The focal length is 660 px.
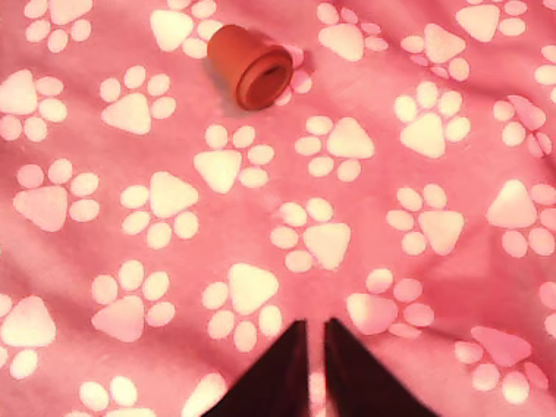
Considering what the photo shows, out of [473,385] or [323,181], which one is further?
[323,181]

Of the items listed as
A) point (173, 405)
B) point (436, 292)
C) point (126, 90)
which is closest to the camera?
point (173, 405)

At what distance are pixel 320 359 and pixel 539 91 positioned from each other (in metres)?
0.157

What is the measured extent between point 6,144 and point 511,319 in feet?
0.706

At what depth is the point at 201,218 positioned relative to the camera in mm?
269

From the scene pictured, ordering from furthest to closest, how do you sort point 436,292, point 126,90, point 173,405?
point 126,90 > point 436,292 > point 173,405

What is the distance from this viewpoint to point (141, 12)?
30.0 centimetres

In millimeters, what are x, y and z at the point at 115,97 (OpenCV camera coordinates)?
(-70, -48, 285)

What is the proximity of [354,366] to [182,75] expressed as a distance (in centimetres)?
21.0

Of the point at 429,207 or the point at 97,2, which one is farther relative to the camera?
the point at 97,2

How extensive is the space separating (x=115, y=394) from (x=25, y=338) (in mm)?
40

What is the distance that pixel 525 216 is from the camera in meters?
0.274

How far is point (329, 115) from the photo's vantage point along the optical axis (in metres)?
0.288

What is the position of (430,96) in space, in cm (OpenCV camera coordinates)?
(6.7, -5.0, 29.1)

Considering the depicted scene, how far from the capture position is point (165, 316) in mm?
255

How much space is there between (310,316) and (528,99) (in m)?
0.142

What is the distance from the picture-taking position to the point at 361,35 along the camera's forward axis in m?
0.302

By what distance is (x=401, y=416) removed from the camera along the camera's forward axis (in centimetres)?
8.9

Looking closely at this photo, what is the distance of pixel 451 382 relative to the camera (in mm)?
244

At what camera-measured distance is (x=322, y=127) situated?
0.938 ft

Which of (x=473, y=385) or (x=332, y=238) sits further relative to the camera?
(x=332, y=238)

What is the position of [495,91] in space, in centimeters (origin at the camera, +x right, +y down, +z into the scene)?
(9.8, -5.3, 29.8)

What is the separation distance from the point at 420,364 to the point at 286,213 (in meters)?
0.079
